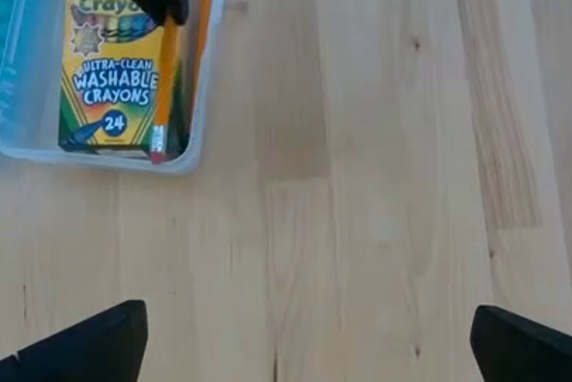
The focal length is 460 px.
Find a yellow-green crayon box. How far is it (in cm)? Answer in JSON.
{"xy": [113, 34], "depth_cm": 27.1}
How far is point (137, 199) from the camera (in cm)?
30.0
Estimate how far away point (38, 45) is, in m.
0.308
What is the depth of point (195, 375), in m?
0.282
